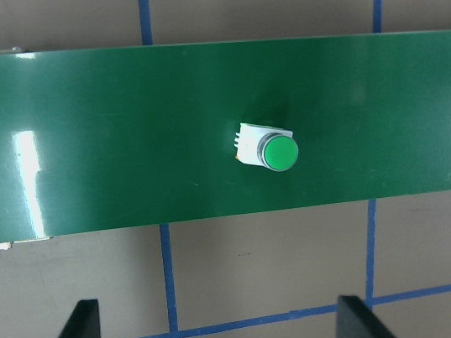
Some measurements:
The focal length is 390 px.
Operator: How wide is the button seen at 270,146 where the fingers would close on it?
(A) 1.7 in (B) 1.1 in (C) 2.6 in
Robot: B
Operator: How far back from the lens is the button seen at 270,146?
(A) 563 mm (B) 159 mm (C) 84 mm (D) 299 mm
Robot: D
